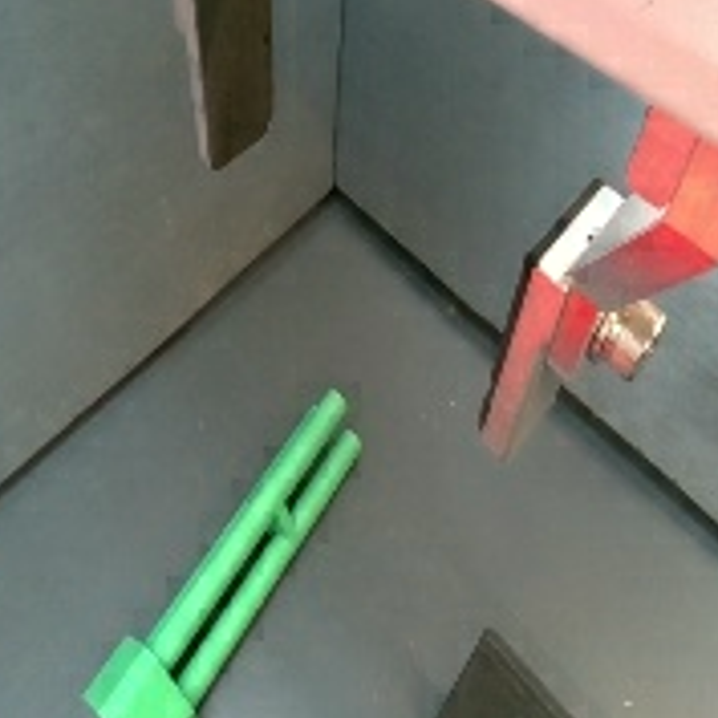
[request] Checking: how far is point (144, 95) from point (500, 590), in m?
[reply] I'd say 0.264 meters.
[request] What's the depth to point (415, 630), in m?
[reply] Depth: 0.287 meters.
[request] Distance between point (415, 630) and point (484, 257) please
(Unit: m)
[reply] Somewhere around 0.162 meters.
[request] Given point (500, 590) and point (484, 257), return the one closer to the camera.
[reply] Looks like point (500, 590).
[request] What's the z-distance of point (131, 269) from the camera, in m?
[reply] 0.336 meters or so.
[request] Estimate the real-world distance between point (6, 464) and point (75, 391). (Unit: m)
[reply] It's about 0.043 meters.
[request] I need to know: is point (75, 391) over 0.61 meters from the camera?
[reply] No
